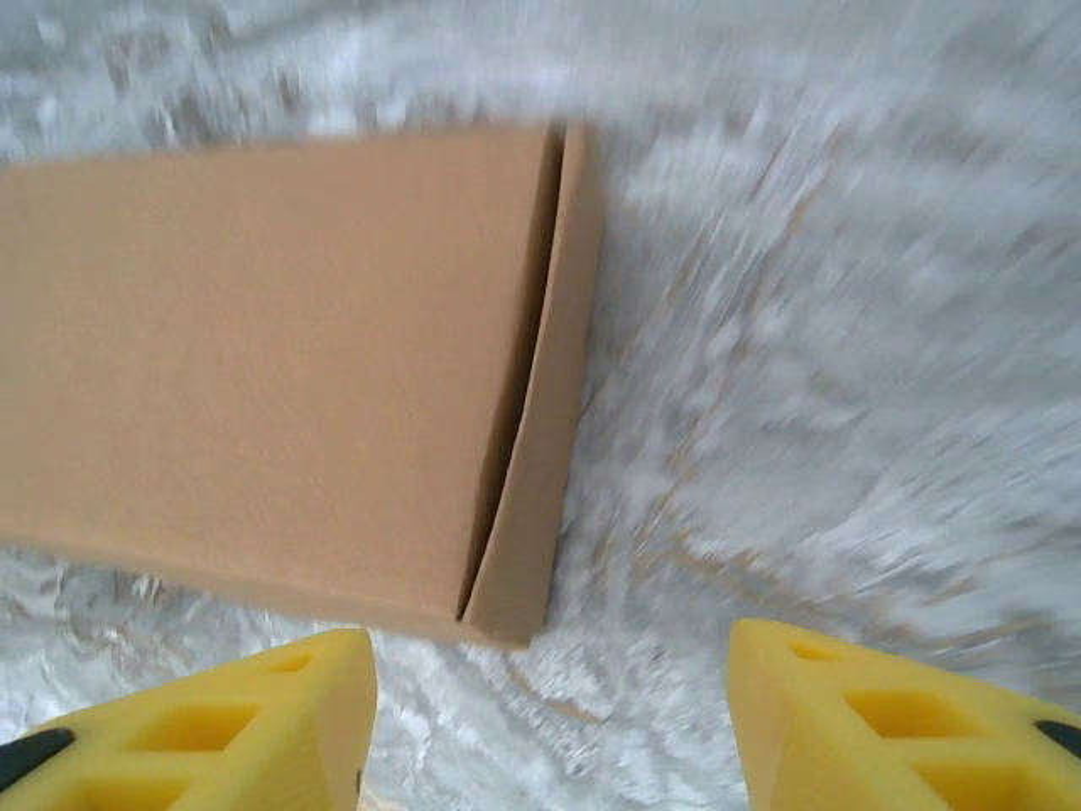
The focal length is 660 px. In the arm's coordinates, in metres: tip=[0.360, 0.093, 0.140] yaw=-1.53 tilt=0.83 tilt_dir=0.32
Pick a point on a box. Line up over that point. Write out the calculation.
Box: at (291, 370)
Spot straight below the gripper: (667, 649)
Offset right in the image: about -0.105 m
Offset up in the image: about 0.086 m
Image right, in the arm's axes = (cos(yaw), sin(yaw)) = (cos(-1.53), sin(-1.53)) = (0.041, -0.999)
Image up, in the arm's axes = (-sin(yaw), cos(yaw)) = (0.999, 0.041)
Move = offset right * image right + offset up * image up = -0.105 * (0.041, -0.999) + 0.086 * (0.999, 0.041) = (0.082, 0.108) m
Target = tip + move = (0.360, 0.093) + (0.082, 0.108) = (0.442, 0.201) m
Length of the move = sqrt(0.082^2 + 0.108^2) = 0.136 m
Lined up before moving (within 0.02 m)? 0.136 >= 0.02, so no
